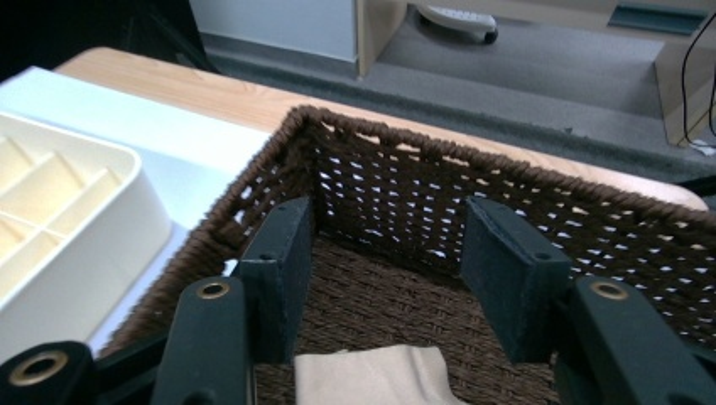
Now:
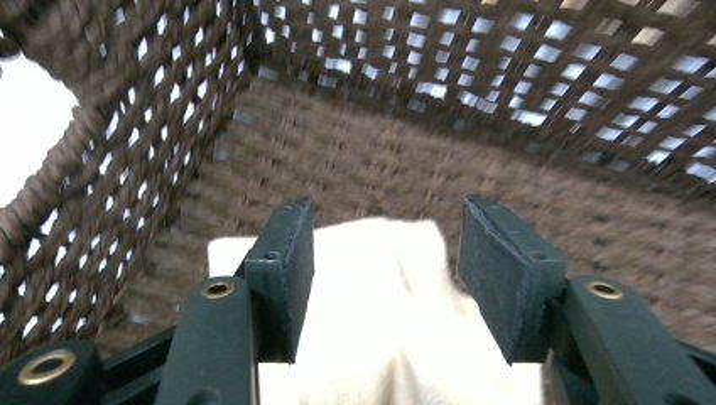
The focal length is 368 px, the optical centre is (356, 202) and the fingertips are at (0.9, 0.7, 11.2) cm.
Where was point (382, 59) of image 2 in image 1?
[404, 232]
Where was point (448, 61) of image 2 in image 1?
[448, 232]
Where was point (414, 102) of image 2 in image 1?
[424, 260]
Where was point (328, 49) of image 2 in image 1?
[369, 224]
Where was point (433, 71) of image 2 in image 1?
[437, 242]
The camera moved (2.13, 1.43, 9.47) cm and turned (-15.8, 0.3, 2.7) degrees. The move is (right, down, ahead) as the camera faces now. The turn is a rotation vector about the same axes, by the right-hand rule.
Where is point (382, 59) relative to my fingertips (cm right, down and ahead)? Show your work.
Match in image 1: (404, 232)
Lens distortion: small
Without the rotation = (404, 232) rotated by (15.8, -0.3, -2.7) degrees = (402, 127)
Disparity in y = 127 − 59 = 68 px
Pixels from centre = 127 − 202 = -75 px
Depth = (focal length × move down − pixels from centre × move ahead) ÷ disparity = (368 × 1.43 − (-75) × 9.47) ÷ 68 = (526.24 − (-710.25)) ÷ 68 = 1236.49 ÷ 68 = 18.2 cm
Right of the camera = (x − centre x) × depth ÷ focal length = (382 − 356) × 18.2 ÷ 368 = 1.3 cm
Down from the camera = (y − centre y) × depth ÷ focal length = (59 − 202) × 18.2 ÷ 368 = -7.1 cm
From the fingertips = (right, down, depth) − fingertips = (1.3, -7.1, 18.2) − (0.9, 0.7, 11.2) = (0.4, -7.8, 7.0) cm
If I closed now, would that point be between the fingertips? no
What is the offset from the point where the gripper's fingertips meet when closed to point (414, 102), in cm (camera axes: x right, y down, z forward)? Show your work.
Match in image 1: (424, 260)
Lens distortion: small
Without the rotation = (424, 260) rotated by (15.8, -0.3, -2.7) degrees = (422, 155)
Disparity in y = 155 − 102 = 53 px
Pixels from centre = 155 − 202 = -47 px
Depth = (focal length × move down − pixels from centre × move ahead) ÷ disparity = (368 × 1.43 − (-47) × 9.47) ÷ 53 = (526.24 − (-445.09)) ÷ 53 = 971.33 ÷ 53 = 18.3 cm
Right of the camera = (x − centre x) × depth ÷ focal length = (414 − 356) × 18.3 ÷ 368 = 2.9 cm
Down from the camera = (y − centre y) × depth ÷ focal length = (102 − 202) × 18.3 ÷ 368 = -5.0 cm
From the fingertips = (right, down, depth) − fingertips = (2.9, -5.0, 18.3) − (0.9, 0.7, 11.2) = (2.0, -5.7, 7.1) cm
If I closed now, would that point be between the fingertips? no
